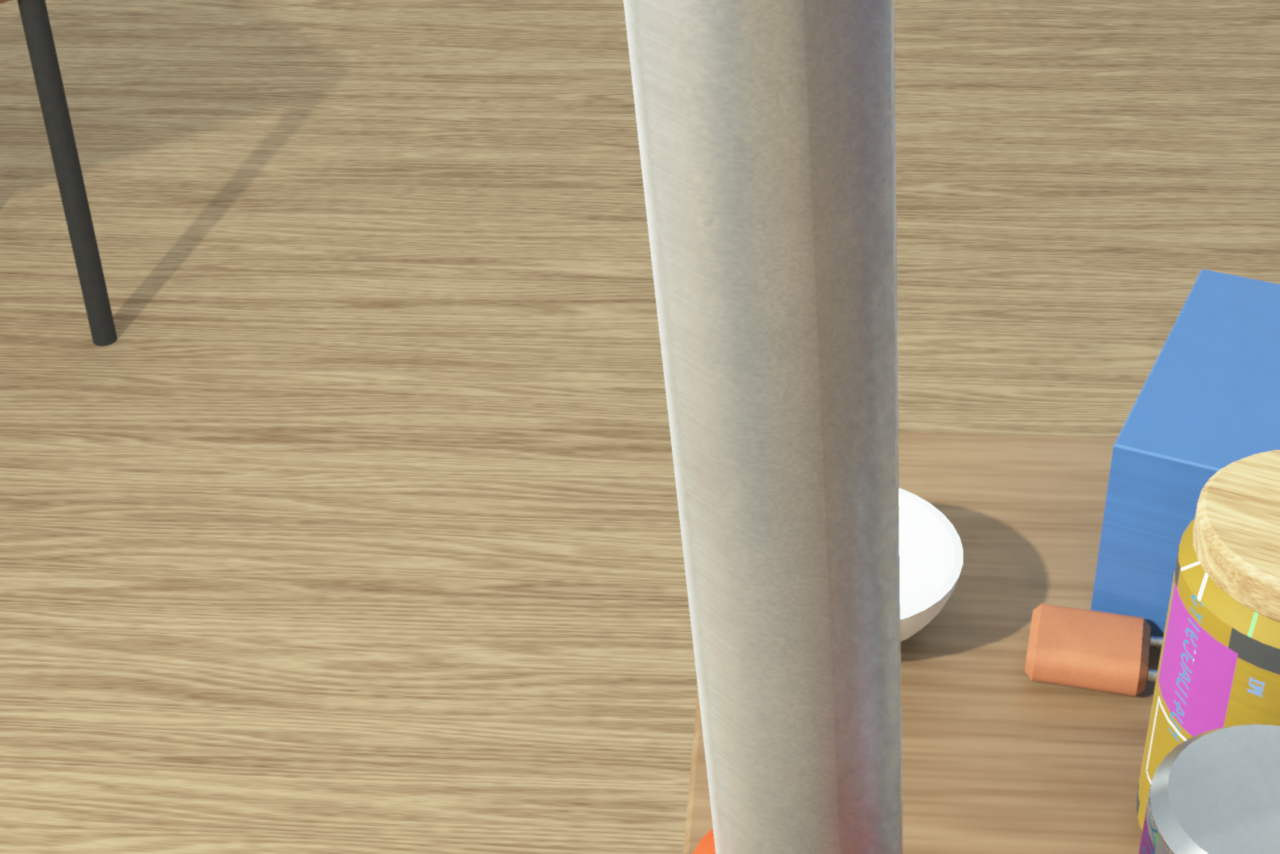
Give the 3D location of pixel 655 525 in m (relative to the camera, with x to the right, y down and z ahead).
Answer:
(0.016, 0.099, 1.916)

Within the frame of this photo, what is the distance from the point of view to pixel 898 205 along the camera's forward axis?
8.074 feet

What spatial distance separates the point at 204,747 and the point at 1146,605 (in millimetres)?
1135

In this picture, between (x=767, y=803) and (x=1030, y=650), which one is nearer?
(x=767, y=803)

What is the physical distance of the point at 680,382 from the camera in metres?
0.35

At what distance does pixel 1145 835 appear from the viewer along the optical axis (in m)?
0.50

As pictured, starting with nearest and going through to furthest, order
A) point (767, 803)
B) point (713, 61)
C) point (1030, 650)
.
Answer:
point (713, 61) → point (767, 803) → point (1030, 650)

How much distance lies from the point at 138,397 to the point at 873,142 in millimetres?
1911

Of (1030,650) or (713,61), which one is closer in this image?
(713,61)

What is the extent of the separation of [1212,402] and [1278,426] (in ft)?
0.08

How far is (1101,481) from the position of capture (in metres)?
0.81

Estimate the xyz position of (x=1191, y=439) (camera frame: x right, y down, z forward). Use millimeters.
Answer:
(198, 4, 684)

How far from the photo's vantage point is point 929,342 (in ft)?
7.17

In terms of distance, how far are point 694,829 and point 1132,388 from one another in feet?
5.08

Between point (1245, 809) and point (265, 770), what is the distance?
4.161ft

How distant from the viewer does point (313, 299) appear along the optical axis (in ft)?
7.56

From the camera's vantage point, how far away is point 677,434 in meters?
0.37

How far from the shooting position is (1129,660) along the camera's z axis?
27.26 inches

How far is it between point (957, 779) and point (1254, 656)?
142mm

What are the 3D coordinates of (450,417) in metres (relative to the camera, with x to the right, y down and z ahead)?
(-0.207, -0.010, 2.086)

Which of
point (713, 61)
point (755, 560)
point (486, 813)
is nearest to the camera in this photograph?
point (713, 61)

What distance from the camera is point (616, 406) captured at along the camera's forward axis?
2095mm
